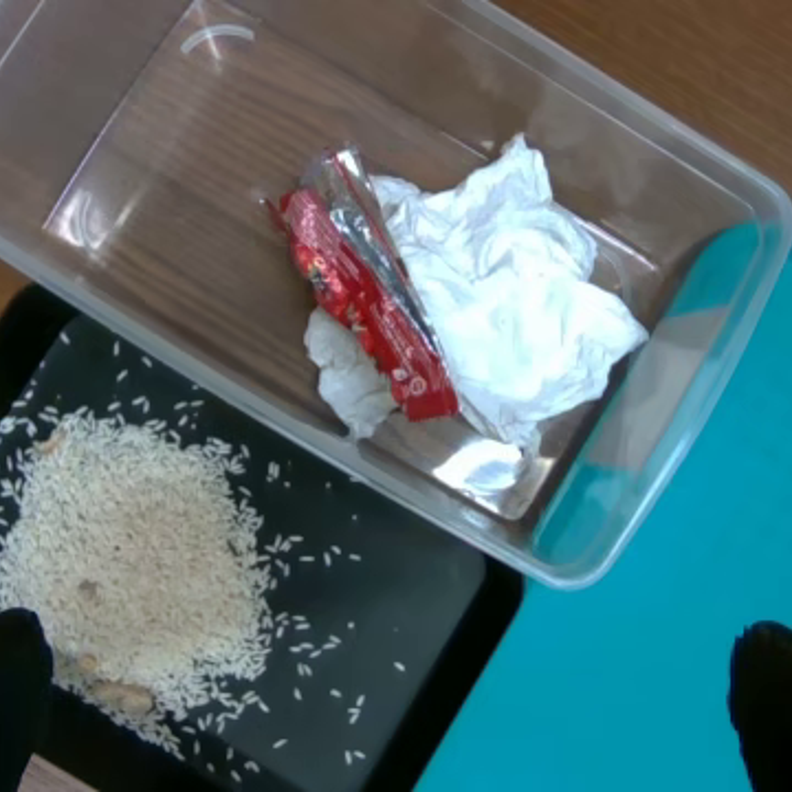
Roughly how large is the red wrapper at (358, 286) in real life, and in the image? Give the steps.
Physical span ~ 12.2 cm
Edge pixels: (310, 172), (415, 419)
Apparent span = sqrt((415 - 310)**2 + (419 - 172)**2) = 268 px
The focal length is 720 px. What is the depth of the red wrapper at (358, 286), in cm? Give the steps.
Depth = focal length * physical span / apparent span = 720 * 12.2 / 268 = 32.8 cm
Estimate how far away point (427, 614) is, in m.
0.36
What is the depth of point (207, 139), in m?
0.37
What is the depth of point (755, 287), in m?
0.28
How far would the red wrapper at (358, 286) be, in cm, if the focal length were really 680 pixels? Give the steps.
Depth = focal length * physical span / apparent span = 680 * 12.2 / 268 = 31.0 cm
